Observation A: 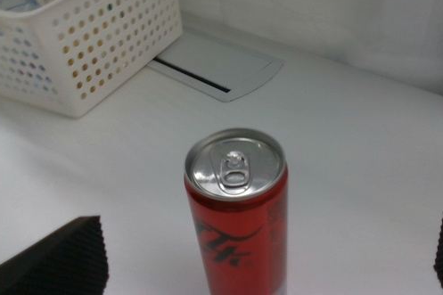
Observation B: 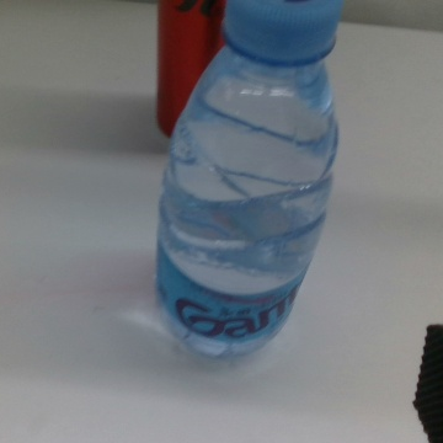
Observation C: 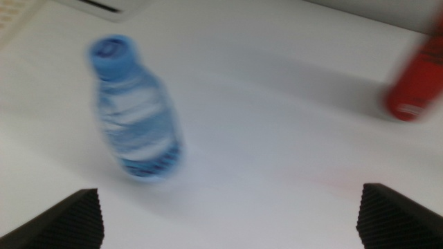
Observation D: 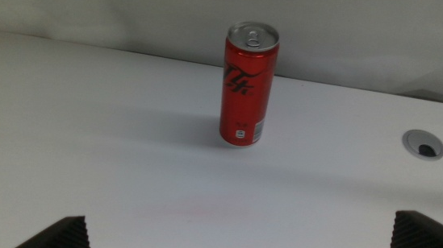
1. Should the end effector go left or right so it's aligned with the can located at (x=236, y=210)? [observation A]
left
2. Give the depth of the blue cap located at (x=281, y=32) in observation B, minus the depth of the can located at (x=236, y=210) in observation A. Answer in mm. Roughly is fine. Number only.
-46
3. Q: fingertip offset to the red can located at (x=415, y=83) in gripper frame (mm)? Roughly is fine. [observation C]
195 right; 1 up; 223 forward
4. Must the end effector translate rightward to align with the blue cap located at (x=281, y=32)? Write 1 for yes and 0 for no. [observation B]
1
